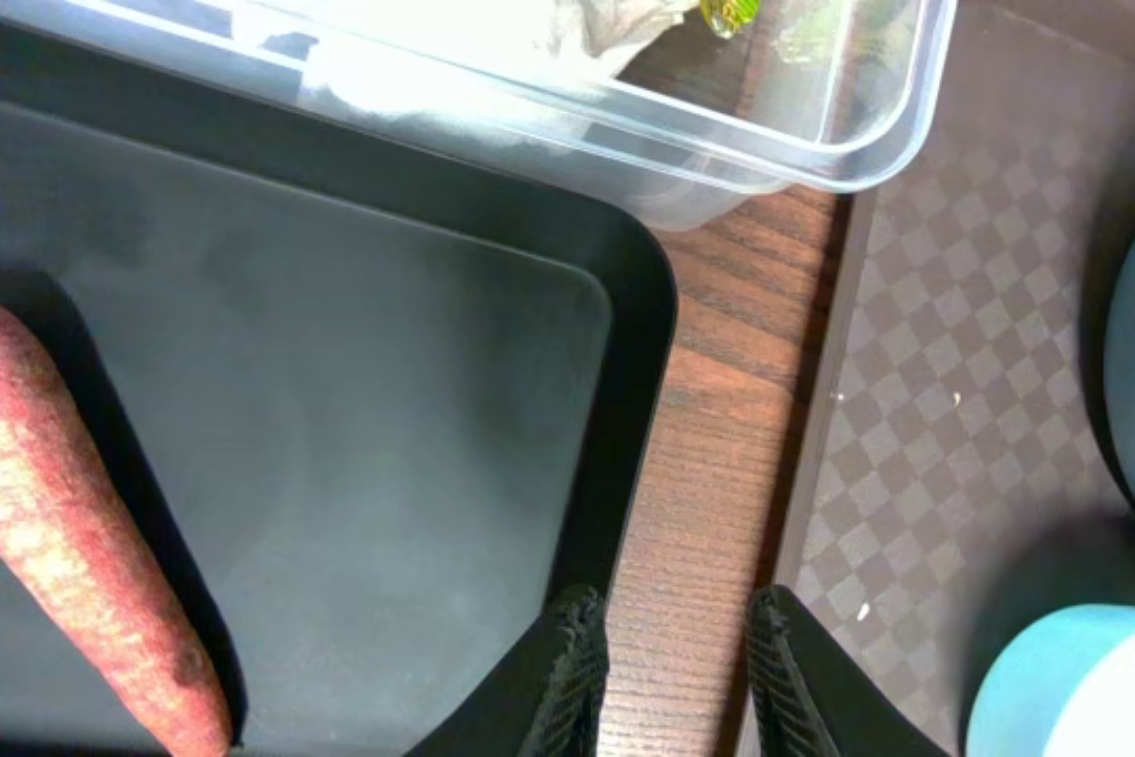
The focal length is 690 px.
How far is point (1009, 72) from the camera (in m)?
0.251
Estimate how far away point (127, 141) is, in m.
0.178
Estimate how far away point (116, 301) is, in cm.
17.7
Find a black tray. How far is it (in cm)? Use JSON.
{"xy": [352, 324], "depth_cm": 19.2}
